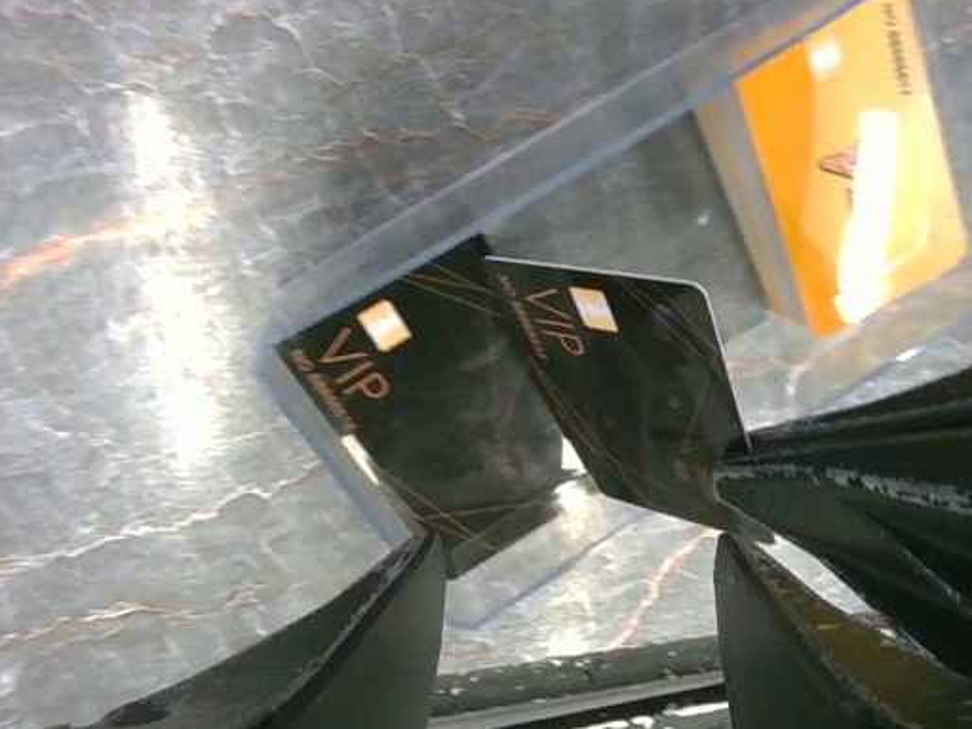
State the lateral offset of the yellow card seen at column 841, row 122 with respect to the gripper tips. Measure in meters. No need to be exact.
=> right: 0.07
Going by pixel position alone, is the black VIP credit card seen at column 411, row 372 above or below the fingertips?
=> above
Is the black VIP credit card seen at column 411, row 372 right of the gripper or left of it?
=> left
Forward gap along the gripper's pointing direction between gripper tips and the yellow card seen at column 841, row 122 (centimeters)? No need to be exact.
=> 13
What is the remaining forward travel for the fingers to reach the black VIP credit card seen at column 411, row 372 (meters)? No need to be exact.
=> 0.07
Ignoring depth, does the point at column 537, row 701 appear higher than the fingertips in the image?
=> no
